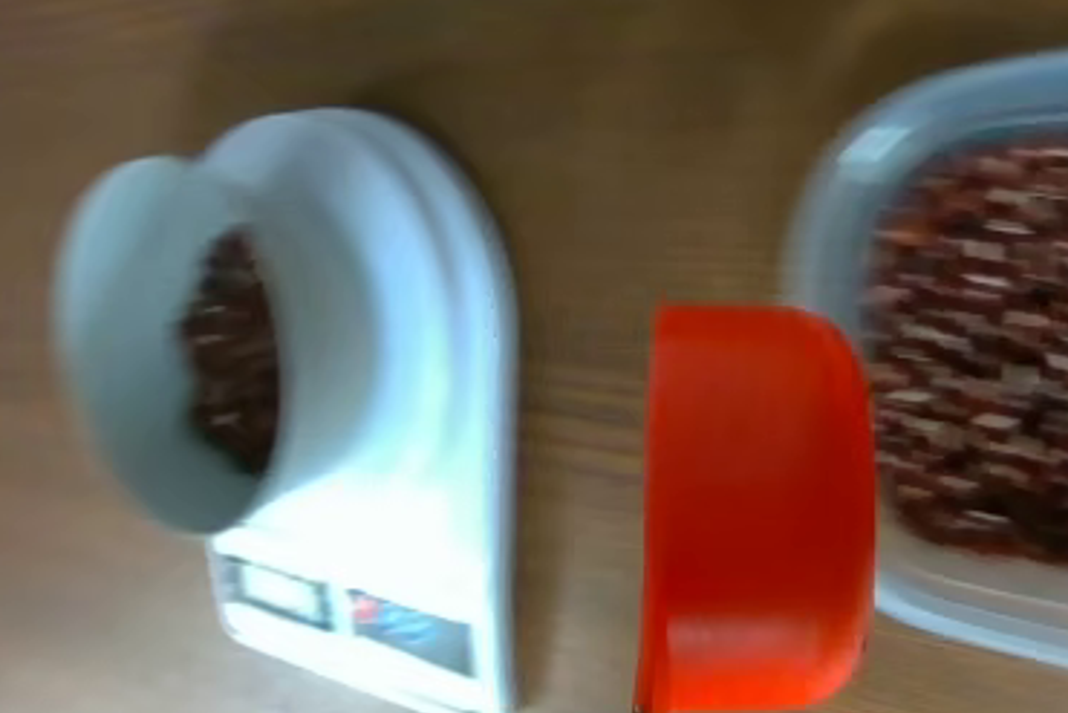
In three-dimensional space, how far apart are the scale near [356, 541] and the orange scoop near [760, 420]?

11.3 inches

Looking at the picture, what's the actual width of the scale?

5.9 inches

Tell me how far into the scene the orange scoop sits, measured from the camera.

4.0 inches

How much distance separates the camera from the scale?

14.0 inches

